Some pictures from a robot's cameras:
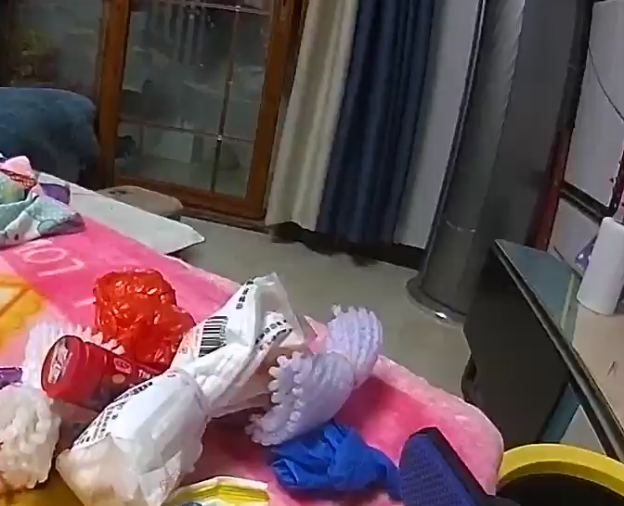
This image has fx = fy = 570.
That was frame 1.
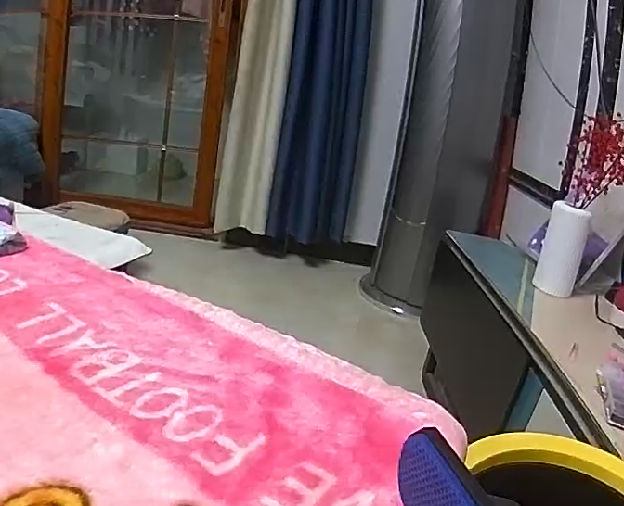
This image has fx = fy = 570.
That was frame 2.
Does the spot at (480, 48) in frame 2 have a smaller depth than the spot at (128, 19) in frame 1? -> yes
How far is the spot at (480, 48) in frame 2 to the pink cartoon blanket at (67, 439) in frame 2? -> approx. 1.92 metres
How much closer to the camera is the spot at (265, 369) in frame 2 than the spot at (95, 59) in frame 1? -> 2.02 metres
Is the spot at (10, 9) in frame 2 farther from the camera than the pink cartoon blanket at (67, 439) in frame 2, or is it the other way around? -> the spot at (10, 9) in frame 2
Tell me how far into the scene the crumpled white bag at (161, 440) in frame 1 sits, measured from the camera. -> approx. 0.23 metres
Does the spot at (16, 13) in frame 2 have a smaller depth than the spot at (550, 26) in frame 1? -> no
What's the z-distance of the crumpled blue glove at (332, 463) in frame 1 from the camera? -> approx. 0.29 metres
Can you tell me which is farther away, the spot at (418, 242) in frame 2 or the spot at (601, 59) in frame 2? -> the spot at (418, 242) in frame 2
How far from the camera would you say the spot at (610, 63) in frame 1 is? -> approx. 1.70 metres
